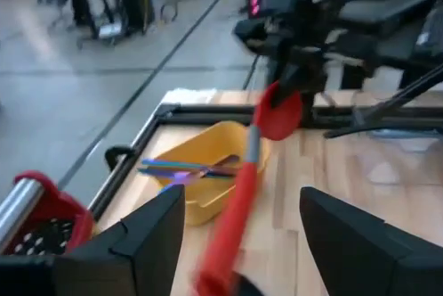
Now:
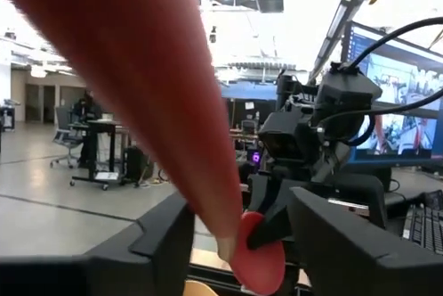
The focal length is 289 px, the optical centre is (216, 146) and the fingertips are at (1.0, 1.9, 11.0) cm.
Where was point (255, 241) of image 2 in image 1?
[276, 100]
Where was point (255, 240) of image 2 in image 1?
[276, 99]
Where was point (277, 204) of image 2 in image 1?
[289, 68]
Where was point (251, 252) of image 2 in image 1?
[273, 110]
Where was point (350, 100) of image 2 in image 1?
out of view
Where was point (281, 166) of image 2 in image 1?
[286, 28]
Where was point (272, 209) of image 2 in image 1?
[285, 74]
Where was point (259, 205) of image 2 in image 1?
[274, 71]
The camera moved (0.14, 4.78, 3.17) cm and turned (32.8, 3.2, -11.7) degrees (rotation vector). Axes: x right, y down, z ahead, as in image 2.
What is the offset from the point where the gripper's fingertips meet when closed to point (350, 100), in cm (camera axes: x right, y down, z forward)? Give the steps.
In image 1: out of view, so can't triangulate
Estimated depth ≈ 31.1 cm
Right of the camera ≈ 14.4 cm
Down from the camera ≈ -5.1 cm
From the fingertips = (right, down, depth) − fingertips = (14.4, -5.1, 31.1) − (1.0, 1.9, 11.0) = (13.4, -7.0, 20.1) cm
If I closed now, would that point be between the fingertips? no
